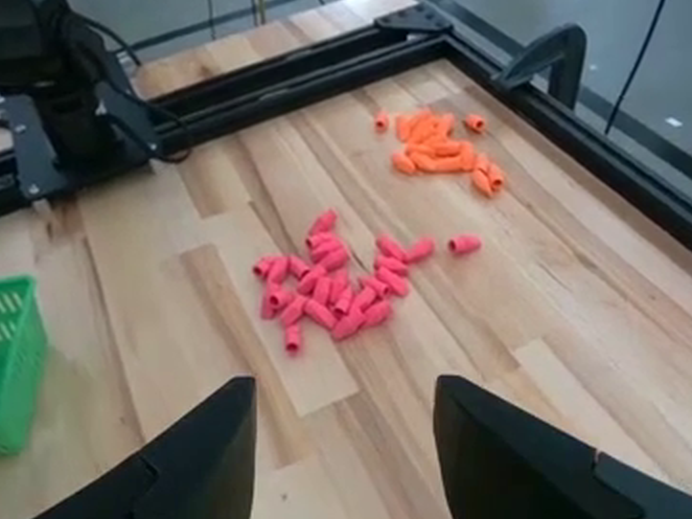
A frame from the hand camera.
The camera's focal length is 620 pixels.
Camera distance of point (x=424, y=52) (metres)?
roughly 0.637 metres
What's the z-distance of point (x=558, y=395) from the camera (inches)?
roughly 14.9 inches
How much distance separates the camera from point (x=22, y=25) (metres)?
roughly 0.430 metres
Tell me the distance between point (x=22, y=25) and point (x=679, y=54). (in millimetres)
roughly 2257 millimetres
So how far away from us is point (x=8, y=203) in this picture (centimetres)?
roughly 52.5 centimetres
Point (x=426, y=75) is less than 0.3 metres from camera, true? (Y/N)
N
